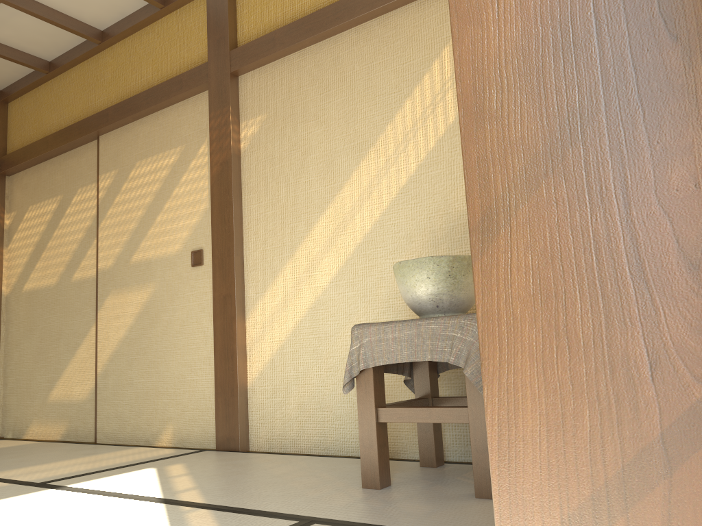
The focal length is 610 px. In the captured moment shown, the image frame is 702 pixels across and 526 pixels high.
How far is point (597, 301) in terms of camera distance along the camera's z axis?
41 centimetres

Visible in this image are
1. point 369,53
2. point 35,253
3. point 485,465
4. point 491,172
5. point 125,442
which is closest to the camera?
point 491,172

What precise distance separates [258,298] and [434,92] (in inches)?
58.6

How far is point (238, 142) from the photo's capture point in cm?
366

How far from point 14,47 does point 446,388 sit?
4.25 meters

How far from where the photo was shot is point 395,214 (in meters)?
3.00

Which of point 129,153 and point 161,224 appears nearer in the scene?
point 161,224

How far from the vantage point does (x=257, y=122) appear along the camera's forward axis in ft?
11.8

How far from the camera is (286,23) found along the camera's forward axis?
11.7ft

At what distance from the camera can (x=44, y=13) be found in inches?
164

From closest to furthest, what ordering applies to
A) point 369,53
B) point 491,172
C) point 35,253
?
point 491,172 < point 369,53 < point 35,253

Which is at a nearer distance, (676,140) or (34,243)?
(676,140)

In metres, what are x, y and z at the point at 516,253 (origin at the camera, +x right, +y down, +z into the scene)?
(0.12, -0.01, 0.45)

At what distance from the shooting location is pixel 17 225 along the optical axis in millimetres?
5181

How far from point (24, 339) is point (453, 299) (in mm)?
4091

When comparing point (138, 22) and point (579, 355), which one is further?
point (138, 22)

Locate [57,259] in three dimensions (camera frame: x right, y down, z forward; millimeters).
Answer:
(-2306, -30, 4773)

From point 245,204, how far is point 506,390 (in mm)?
3272

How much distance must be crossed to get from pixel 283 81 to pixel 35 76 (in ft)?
9.00

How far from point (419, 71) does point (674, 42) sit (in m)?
2.72

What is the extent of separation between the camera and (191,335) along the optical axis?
3.76 m

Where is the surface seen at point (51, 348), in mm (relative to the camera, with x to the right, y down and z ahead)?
(-2318, 660, 4699)

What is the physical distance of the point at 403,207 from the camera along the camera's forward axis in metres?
2.97
